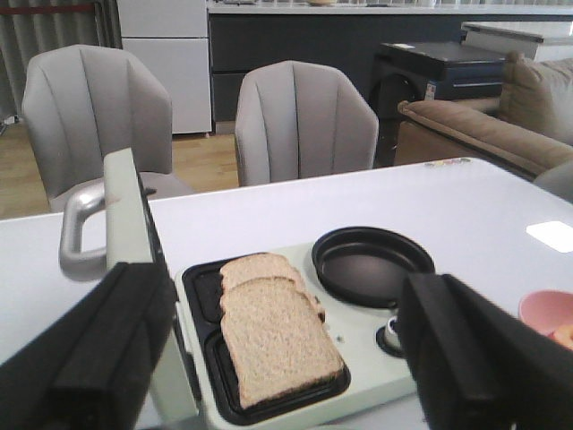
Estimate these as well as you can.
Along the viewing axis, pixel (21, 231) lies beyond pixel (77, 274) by forty-four centimetres.
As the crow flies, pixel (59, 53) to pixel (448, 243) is one hundred forty-three centimetres.
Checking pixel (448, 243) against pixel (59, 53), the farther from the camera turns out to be pixel (59, 53).
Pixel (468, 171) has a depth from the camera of one hundred eight centimetres.
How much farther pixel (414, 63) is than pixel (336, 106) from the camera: seventy-five centimetres.
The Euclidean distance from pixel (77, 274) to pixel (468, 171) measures ninety-seven centimetres.
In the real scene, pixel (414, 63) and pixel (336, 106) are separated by ninety-six centimetres, point to point.
